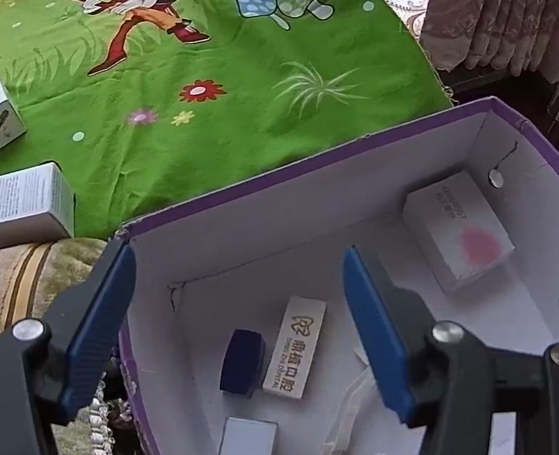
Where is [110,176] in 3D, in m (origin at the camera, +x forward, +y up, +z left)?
(0.282, 0.033, 0.119)

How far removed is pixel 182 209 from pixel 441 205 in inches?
8.45

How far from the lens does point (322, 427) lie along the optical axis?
11.52 inches

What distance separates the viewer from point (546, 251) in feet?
0.995

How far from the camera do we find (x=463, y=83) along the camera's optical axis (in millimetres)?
1023

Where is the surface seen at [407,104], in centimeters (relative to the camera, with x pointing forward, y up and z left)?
(30.4, 9.0, -10.0)

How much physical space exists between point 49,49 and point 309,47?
27.6 centimetres

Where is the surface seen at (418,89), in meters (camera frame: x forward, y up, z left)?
(0.309, 0.105, -0.112)

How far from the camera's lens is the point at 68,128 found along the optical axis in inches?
12.18

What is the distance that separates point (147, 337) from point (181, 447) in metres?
0.073

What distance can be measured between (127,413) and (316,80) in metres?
0.257

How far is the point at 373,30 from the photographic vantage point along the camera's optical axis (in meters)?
0.322

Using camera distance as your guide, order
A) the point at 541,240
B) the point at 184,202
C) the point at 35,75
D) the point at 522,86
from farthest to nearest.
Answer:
the point at 522,86 → the point at 35,75 → the point at 541,240 → the point at 184,202

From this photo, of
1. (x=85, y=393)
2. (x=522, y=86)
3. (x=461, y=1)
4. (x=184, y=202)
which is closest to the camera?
(x=85, y=393)

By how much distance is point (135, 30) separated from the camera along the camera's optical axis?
37.1 cm

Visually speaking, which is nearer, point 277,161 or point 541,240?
point 277,161

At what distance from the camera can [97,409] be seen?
17.4 centimetres

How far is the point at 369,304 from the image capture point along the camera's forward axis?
0.100 meters

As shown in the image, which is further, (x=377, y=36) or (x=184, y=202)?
(x=377, y=36)

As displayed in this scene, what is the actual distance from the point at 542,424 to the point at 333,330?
26.9 cm

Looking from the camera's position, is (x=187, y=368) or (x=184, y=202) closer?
(x=184, y=202)

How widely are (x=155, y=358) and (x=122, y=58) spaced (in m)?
0.266

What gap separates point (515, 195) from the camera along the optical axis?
1.057 feet
